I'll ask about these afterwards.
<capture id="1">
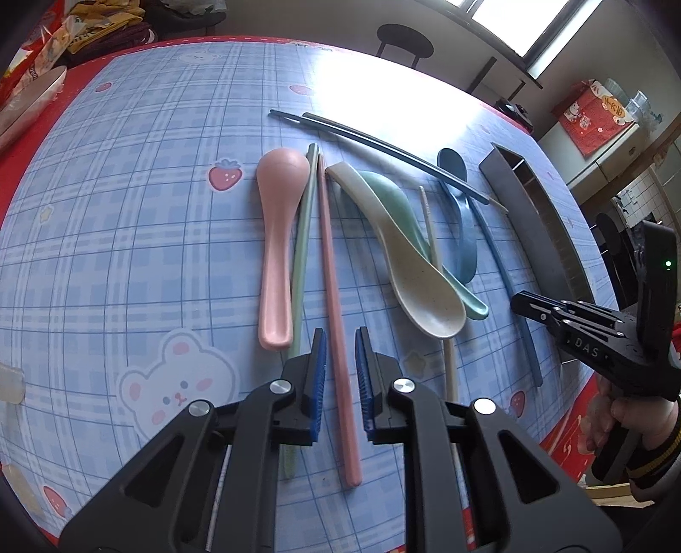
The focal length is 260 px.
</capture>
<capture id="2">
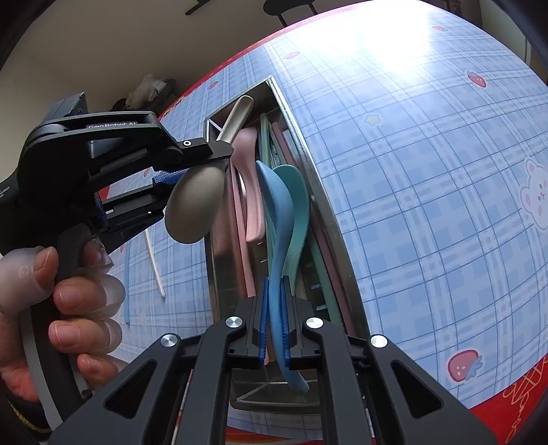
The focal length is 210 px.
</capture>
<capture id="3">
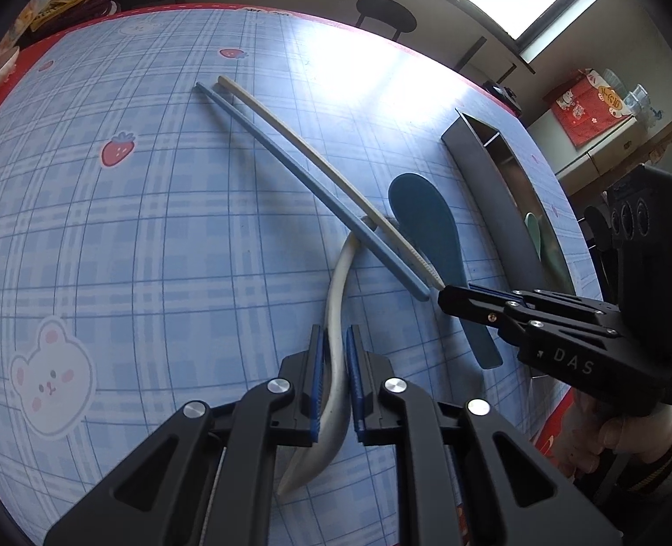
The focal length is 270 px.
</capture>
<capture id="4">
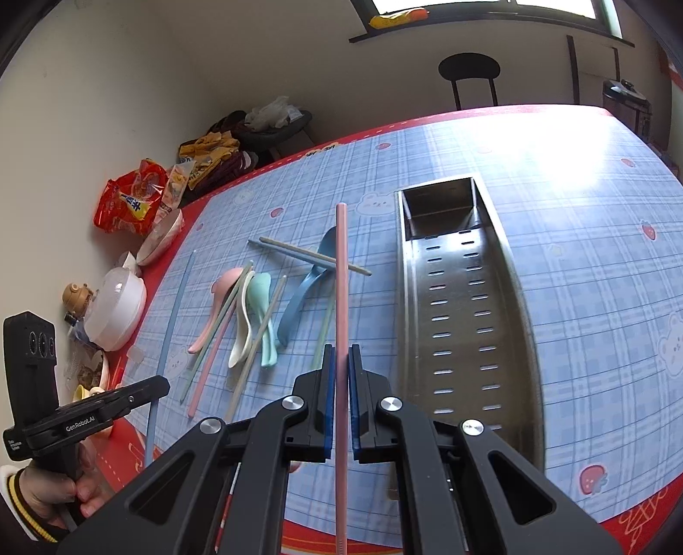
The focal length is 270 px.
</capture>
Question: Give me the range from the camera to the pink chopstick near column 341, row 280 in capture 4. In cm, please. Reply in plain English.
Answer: 14.5 centimeters.

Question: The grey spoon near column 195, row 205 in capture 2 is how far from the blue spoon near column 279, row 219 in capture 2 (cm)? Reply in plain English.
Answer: That's roughly 5.7 centimeters.

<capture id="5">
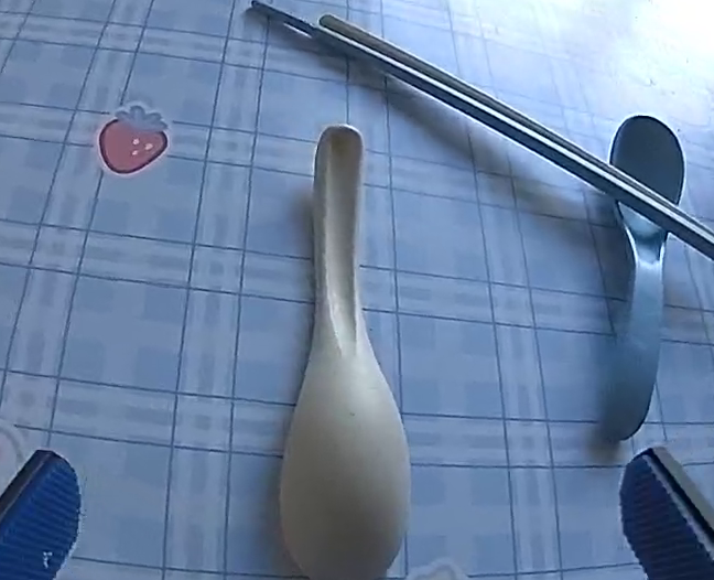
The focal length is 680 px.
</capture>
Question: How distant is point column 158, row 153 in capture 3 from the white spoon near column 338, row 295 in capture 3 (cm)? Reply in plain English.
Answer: About 13.2 centimeters.

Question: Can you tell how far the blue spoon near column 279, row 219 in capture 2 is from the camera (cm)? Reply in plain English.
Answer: 11.5 centimeters or so.

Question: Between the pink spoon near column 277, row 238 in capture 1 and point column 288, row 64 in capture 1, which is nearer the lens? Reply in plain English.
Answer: The pink spoon near column 277, row 238 in capture 1 is closer.

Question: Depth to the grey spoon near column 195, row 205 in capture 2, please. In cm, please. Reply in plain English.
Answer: The grey spoon near column 195, row 205 in capture 2 sits about 13.0 centimeters away.

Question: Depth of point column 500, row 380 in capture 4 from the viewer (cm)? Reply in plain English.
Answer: The depth is 16.5 centimeters.

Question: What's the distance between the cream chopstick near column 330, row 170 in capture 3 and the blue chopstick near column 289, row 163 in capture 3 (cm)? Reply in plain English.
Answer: ~2.3 centimeters

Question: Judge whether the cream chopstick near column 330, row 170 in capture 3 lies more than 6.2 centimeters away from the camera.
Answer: yes

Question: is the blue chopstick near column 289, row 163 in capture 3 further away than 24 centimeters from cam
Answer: no

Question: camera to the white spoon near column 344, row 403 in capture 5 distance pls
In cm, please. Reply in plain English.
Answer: It's about 18.7 centimeters away.

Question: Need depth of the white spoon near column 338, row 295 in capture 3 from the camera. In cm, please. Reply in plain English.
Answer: Roughly 12.3 centimeters.

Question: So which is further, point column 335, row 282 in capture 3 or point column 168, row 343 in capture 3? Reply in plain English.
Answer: Looks like point column 335, row 282 in capture 3.

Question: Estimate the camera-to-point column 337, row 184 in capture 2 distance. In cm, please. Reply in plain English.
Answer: Approximately 15.9 centimeters.

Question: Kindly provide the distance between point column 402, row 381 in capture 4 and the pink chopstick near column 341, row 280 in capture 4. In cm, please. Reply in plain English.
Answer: Straight line: 8.0 centimeters.

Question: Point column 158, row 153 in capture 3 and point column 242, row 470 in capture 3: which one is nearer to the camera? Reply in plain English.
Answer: Point column 242, row 470 in capture 3.

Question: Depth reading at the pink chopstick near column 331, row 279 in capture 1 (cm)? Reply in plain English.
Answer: 15.2 centimeters or so.

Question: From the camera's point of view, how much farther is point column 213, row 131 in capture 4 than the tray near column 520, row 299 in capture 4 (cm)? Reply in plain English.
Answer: The gap is 80.9 centimeters.

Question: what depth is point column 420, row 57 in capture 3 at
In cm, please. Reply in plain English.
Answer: I'd say 38.0 centimeters.

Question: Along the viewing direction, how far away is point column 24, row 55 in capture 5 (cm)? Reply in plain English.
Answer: Roughly 23.2 centimeters from the viewpoint.

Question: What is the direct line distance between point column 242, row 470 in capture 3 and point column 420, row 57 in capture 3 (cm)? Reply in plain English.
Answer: Roughly 60.0 centimeters in a straight line.

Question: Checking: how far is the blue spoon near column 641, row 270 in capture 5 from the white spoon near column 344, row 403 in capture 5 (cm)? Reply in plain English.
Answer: Looks like 12.7 centimeters.

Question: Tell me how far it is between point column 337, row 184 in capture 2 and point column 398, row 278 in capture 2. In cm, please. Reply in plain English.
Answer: Around 8.5 centimeters, point to point.

